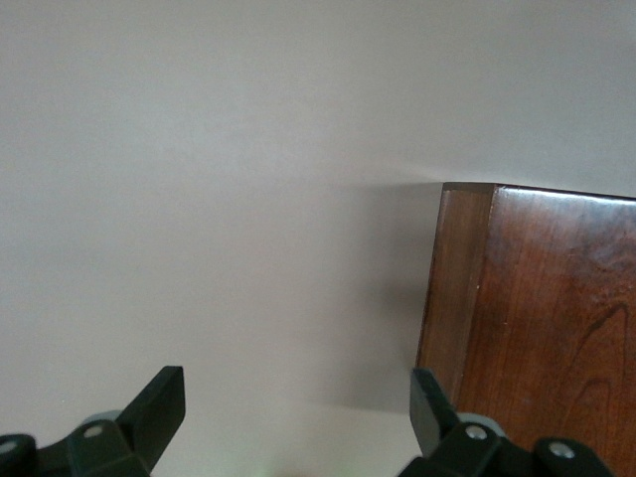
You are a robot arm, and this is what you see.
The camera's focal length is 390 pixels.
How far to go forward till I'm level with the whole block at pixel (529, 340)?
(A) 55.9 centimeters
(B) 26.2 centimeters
B
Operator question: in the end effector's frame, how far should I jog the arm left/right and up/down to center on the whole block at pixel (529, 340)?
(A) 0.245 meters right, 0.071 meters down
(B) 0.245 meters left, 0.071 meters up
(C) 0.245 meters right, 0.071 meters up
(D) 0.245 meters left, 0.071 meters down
A
